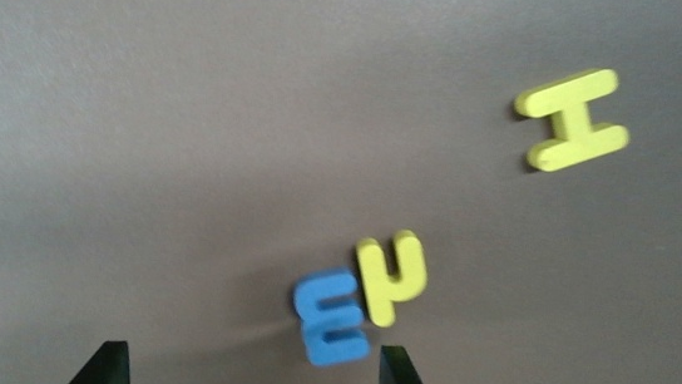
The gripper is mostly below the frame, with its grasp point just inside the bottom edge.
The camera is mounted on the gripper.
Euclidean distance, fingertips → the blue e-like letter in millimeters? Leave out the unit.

38

